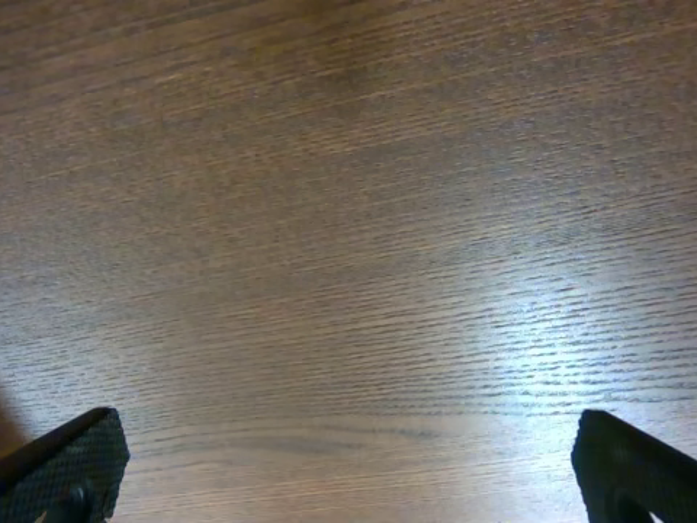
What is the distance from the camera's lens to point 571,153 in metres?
0.15

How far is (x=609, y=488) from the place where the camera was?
8.3 centimetres

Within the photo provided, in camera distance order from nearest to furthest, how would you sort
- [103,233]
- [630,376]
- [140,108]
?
1. [140,108]
2. [103,233]
3. [630,376]

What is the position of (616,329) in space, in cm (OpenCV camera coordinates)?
(10.3, 2.6, 18.2)

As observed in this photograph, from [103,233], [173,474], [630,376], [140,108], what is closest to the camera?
[140,108]

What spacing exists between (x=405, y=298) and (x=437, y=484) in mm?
105

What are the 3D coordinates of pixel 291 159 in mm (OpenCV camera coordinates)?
(-19, -34, 154)

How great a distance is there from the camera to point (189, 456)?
0.719 feet

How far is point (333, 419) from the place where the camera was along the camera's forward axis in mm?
206

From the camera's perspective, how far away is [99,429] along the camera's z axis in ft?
0.28

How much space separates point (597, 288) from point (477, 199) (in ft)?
0.20

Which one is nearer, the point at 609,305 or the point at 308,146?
the point at 308,146

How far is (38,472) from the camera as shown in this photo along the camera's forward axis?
0.227 ft

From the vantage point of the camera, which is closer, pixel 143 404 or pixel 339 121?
pixel 339 121

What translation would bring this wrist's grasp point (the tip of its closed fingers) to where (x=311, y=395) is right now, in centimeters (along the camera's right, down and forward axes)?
(-1.5, 2.3, 10.5)

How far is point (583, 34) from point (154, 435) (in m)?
0.23

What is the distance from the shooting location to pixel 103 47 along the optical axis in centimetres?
14.0

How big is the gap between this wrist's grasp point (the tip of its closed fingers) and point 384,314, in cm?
8.9

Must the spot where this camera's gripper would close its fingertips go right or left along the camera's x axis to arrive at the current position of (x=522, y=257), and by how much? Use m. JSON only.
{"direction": "right", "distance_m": 0.063}

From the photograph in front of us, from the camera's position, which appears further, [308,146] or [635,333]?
[635,333]

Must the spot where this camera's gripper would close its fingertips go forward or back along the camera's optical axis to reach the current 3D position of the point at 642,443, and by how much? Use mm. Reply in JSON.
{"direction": "back", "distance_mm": 19}

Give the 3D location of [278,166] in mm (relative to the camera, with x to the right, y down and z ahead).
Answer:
(-23, -31, 156)

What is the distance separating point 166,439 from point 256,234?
11.5 cm

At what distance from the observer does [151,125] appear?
5.93 inches

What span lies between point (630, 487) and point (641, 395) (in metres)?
0.14

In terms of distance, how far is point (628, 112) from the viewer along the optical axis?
146 millimetres

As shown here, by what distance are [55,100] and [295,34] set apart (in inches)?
3.14
